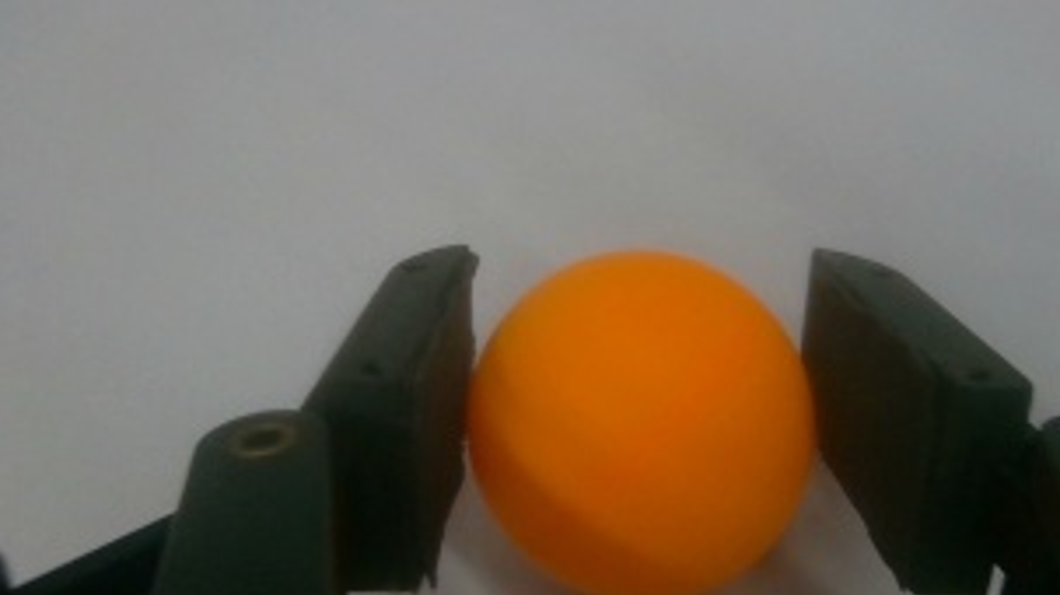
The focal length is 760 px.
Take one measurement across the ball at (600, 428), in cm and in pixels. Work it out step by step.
Actual size ~ 3.6 cm
Opposite edges: (467, 428), (813, 428)
Size in pixels = 813 - 467 = 346 px
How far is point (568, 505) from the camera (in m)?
0.07
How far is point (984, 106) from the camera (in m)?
0.15
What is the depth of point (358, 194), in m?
0.14
